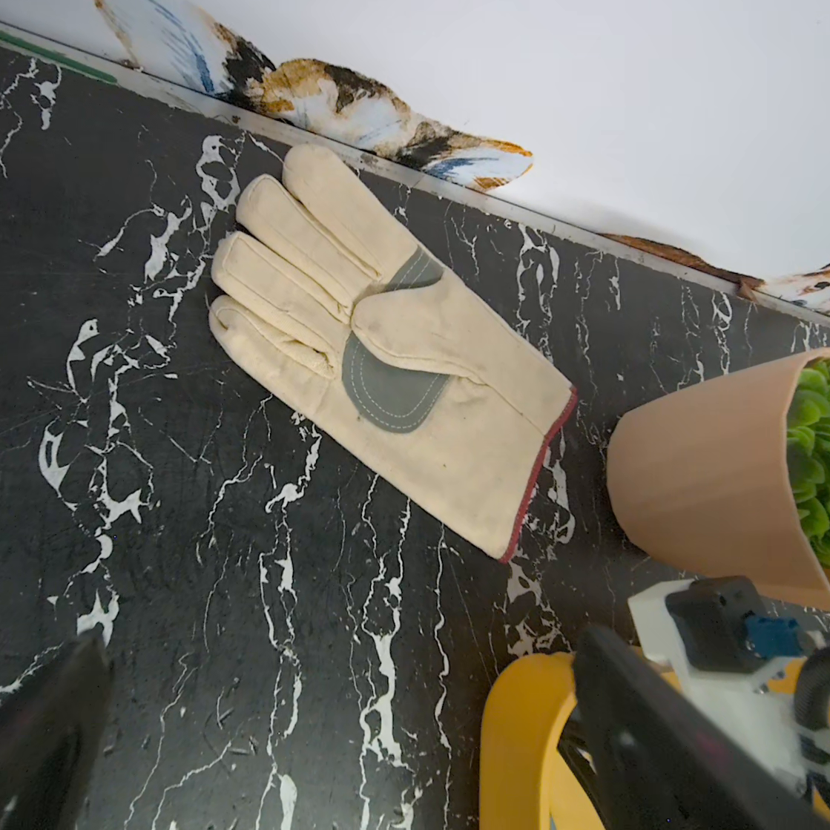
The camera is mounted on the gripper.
**Question:** The cream work glove at 356,327 — how long is it? No need to be exact.
**Answer:** 24 centimeters.

**Question:** Does the cream work glove at 356,327 have a width larger than 7 centimeters? (yes/no)
**Answer:** Yes.

